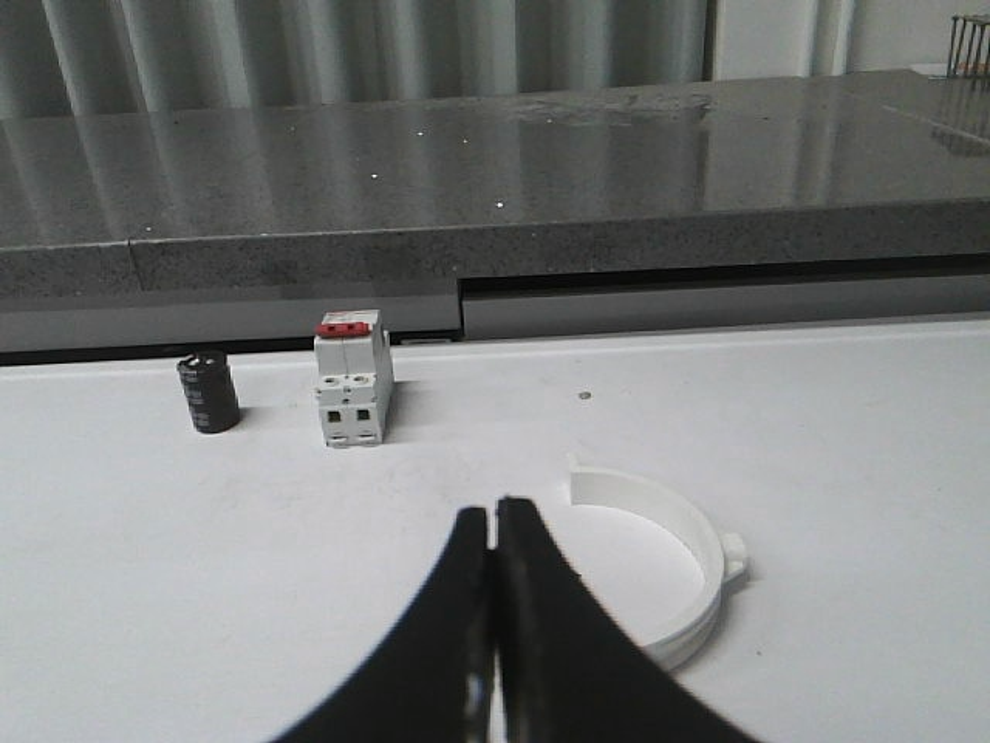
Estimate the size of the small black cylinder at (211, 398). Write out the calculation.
Physical size ~ 5.3 cm
Edges: (198, 352), (221, 431)
Apparent size = sqrt((221 - 198)**2 + (431 - 352)**2) = 82 px
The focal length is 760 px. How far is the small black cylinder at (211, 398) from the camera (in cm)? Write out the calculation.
Depth = focal length * physical size / apparent size = 760 * 5.3 / 82 = 49.1 cm
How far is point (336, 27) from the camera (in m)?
1.012
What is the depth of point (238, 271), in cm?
54.5
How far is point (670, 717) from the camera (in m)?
0.063
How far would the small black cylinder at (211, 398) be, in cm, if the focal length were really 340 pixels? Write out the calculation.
Depth = focal length * physical size / apparent size = 340 * 5.3 / 82 = 22.0 cm
